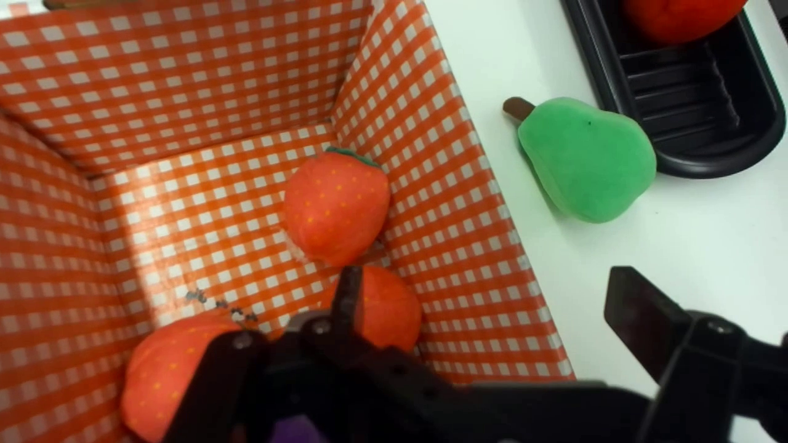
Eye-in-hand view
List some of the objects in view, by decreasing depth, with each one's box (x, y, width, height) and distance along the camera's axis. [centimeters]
- black plastic tray: [564, 0, 222, 178]; 35.5 cm
- green plush pear: [504, 98, 152, 125]; 25.4 cm
- red checkered box: [0, 0, 572, 443]; 21.9 cm
- red plush tomato: [284, 148, 106, 118]; 20.4 cm
- red plush tomato: [321, 266, 101, 87]; 20.0 cm
- red plush tomato: [120, 311, 120, 132]; 17.4 cm

